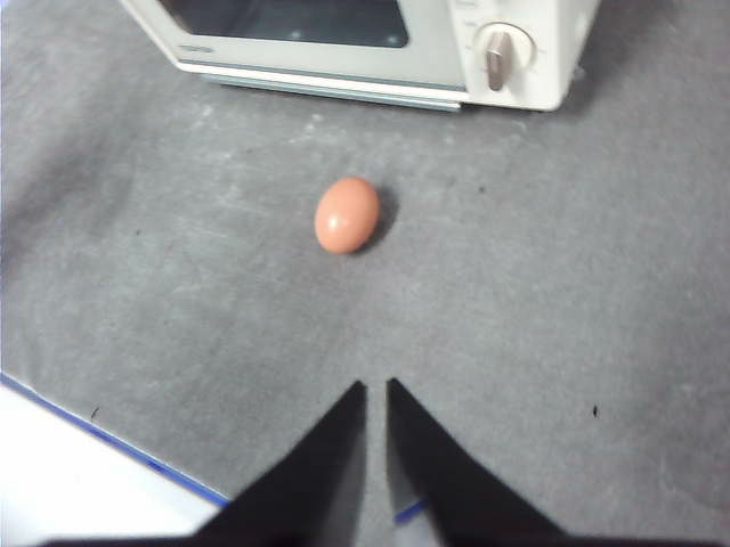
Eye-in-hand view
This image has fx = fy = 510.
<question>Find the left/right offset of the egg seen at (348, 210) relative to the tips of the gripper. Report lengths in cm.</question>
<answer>left: 1.8 cm</answer>
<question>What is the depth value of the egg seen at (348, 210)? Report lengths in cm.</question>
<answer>35.3 cm</answer>
